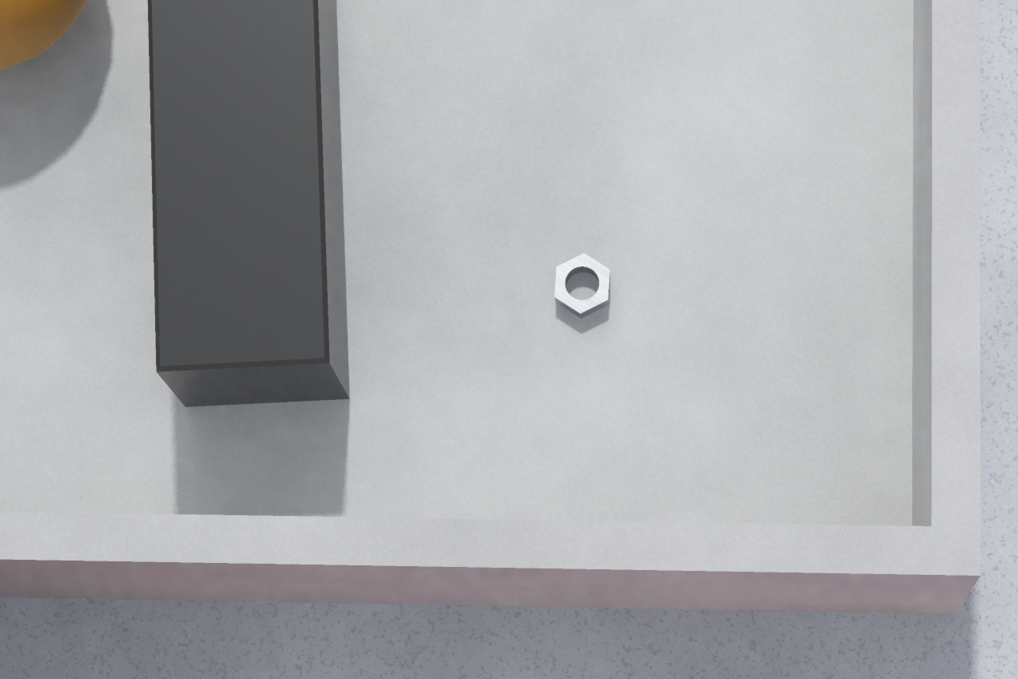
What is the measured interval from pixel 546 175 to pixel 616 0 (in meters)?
0.047

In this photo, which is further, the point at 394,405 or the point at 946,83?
the point at 394,405

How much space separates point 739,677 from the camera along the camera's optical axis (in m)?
0.855

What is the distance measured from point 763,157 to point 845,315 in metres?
0.044

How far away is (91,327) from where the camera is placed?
0.876 meters

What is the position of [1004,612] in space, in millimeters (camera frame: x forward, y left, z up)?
(855, -117, -65)

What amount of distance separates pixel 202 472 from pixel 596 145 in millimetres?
124

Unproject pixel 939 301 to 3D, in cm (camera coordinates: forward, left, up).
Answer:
(79.4, -9.5, 0.8)

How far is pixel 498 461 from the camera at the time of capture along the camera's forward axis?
86.5 centimetres

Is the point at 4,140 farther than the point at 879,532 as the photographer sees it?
Yes

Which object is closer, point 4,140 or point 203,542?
point 203,542

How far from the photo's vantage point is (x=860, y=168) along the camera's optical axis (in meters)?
0.874

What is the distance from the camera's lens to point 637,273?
872 millimetres

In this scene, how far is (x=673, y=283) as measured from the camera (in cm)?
87.1

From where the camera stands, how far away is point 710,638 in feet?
2.813

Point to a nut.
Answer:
(578,267)

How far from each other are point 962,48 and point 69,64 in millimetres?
226

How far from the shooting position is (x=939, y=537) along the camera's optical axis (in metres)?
0.784
